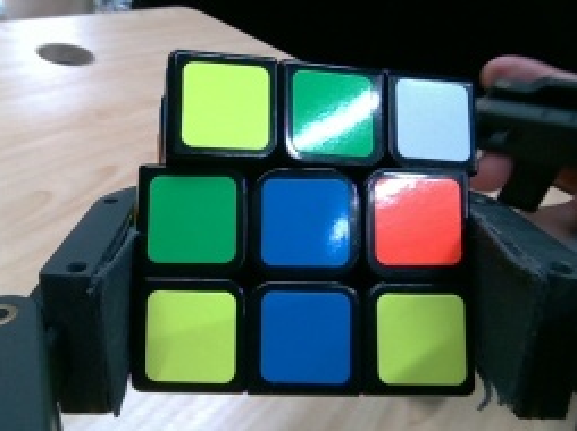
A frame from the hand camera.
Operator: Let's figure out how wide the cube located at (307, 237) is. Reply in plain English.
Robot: It's about 2.4 inches across.
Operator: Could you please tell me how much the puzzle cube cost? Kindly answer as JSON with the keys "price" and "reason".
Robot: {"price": null, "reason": "The photo doesn't show what the puzzle cube cost."}
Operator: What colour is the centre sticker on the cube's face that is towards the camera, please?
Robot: Blue
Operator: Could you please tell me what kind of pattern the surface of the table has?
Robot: A light wood grain
